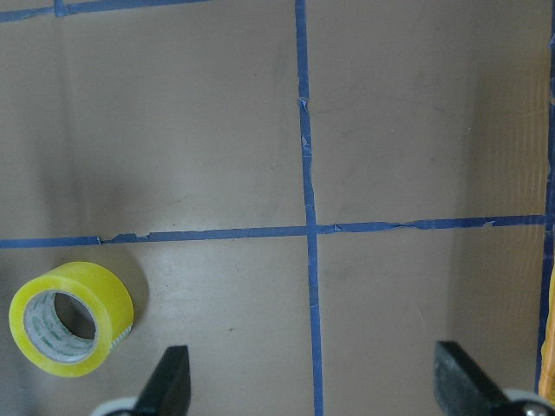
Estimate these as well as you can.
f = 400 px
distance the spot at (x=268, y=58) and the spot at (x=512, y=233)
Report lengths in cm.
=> 29.8 cm.
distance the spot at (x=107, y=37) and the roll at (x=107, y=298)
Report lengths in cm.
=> 26.2 cm.
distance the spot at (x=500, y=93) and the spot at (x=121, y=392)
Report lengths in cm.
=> 51.9 cm.
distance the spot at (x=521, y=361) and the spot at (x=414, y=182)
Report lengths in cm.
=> 22.5 cm.
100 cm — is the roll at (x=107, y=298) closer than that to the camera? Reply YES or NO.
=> YES.
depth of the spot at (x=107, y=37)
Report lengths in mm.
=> 398 mm.
